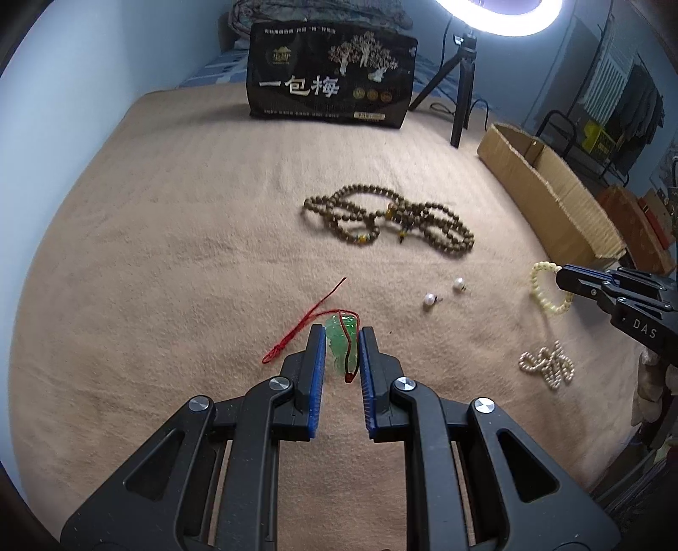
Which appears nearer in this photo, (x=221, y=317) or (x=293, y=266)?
(x=221, y=317)

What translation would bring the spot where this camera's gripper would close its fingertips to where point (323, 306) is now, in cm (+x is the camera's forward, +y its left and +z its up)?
(5.4, 1.2, 0.8)

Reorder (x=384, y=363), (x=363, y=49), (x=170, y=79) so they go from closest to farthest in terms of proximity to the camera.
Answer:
(x=384, y=363)
(x=363, y=49)
(x=170, y=79)

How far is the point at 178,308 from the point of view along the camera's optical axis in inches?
6.53

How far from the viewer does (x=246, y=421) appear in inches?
2.43

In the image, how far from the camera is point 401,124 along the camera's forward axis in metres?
0.373

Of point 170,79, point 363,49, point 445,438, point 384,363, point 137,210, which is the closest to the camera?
point 445,438

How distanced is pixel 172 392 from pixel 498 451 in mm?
181

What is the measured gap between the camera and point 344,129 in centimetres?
33.2

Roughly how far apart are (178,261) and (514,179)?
1.323 feet

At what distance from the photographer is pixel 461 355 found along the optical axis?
177 millimetres

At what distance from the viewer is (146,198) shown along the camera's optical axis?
8.53 inches

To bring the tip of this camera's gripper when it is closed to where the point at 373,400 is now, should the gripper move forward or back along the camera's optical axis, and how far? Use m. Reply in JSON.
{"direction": "back", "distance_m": 0.054}

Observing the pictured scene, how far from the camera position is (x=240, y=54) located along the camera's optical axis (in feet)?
2.200

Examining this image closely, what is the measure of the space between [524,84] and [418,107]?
6.151 feet

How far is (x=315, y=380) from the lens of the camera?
85 mm

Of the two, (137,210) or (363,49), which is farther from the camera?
(363,49)

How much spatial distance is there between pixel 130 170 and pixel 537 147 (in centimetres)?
65.8

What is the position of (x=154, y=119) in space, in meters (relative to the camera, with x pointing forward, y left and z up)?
(0.312, 0.321, 0.259)

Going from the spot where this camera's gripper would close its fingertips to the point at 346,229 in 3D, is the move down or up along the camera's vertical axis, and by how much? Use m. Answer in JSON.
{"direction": "up", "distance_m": 0.069}

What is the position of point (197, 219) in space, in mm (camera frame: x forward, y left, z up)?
(211, 130, 45)

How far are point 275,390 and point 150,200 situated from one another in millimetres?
252

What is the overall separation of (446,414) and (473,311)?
5.97 inches

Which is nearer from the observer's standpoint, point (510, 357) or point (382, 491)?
point (382, 491)

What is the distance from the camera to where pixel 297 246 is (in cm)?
21.0

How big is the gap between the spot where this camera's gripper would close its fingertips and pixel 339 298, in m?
0.061

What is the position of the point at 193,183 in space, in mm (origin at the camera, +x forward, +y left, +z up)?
(236, 155, 90)
